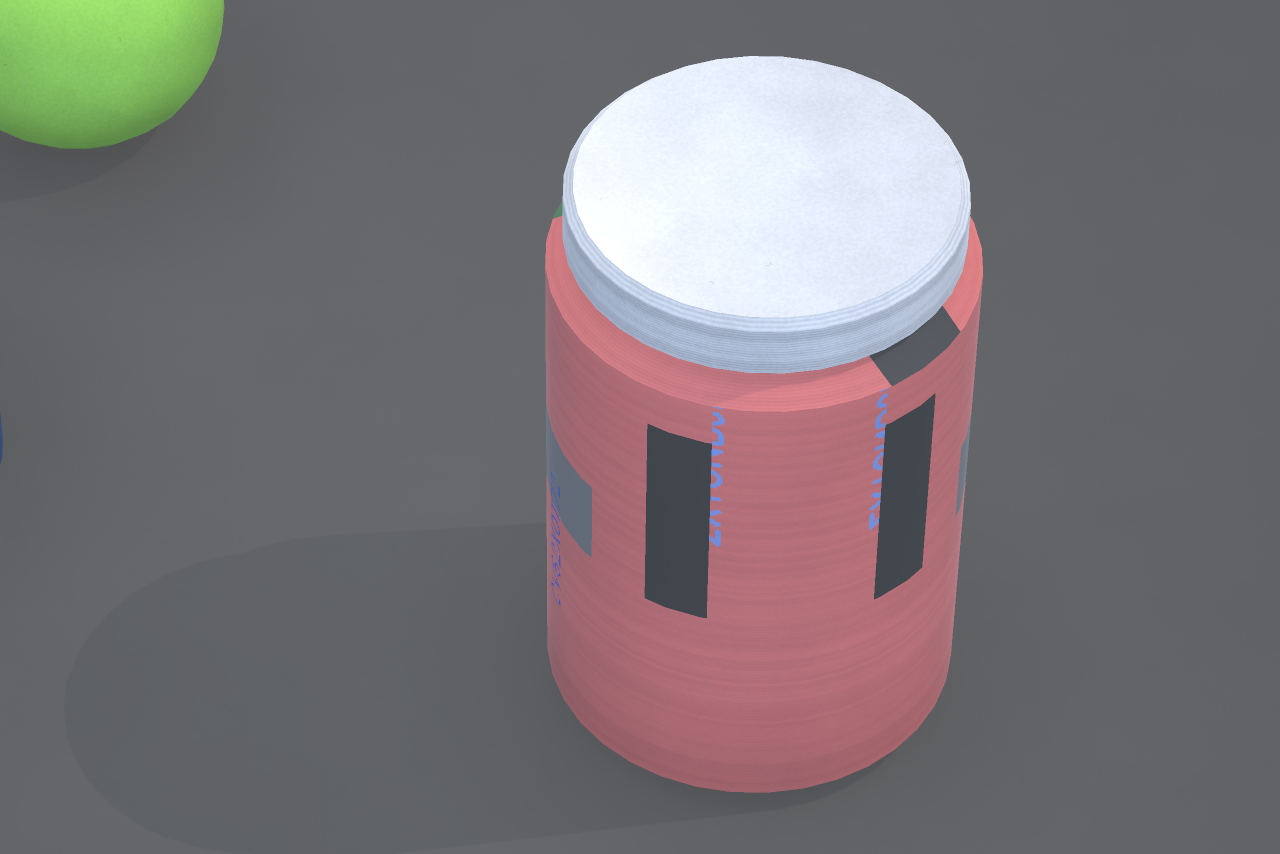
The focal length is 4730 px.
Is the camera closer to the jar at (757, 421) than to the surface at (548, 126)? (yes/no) Yes.
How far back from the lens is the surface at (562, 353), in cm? 94.2 centimetres.
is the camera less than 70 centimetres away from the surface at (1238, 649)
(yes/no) No.
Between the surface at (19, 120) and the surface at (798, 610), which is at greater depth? The surface at (19, 120).
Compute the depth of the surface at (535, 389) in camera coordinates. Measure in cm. 109.0 centimetres.
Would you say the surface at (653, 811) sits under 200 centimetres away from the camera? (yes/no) Yes.
